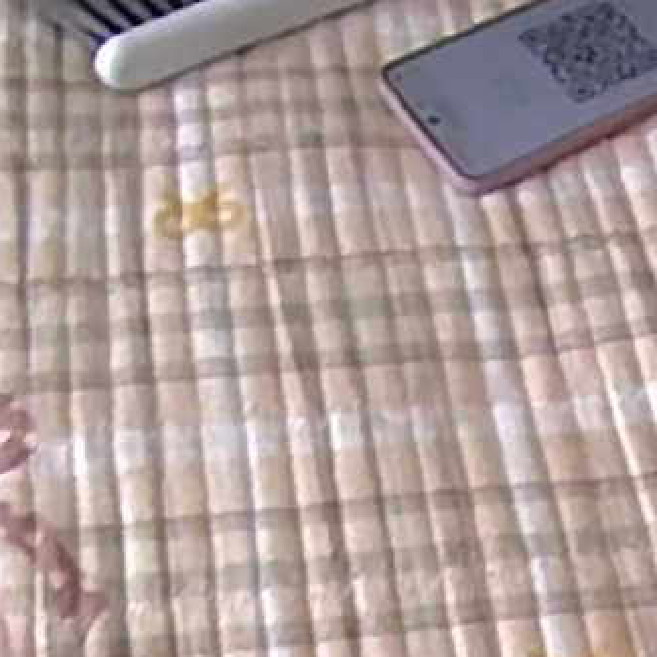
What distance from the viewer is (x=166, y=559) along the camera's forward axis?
0.451 metres

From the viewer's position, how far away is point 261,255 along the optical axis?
51.1 centimetres

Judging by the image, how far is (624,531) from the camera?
1.443 ft

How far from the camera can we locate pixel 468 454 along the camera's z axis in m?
0.460

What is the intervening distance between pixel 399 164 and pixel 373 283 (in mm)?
60

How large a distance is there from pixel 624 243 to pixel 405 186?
92 millimetres

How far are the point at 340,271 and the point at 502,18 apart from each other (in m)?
0.149

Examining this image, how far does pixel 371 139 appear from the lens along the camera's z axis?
0.541 meters

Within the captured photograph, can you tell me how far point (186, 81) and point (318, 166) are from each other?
0.077 m

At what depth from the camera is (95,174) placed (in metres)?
0.542

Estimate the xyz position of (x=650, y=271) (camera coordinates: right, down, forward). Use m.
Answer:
(0.124, -0.022, 0.488)

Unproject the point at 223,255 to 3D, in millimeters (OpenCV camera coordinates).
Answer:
(-40, -28, 512)

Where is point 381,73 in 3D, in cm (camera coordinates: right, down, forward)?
(2.3, -10.9, 55.4)

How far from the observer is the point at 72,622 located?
445mm

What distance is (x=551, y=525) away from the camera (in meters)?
0.444

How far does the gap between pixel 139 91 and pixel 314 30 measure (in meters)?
0.080

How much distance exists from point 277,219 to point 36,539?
150 millimetres

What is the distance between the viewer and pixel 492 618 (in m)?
0.426
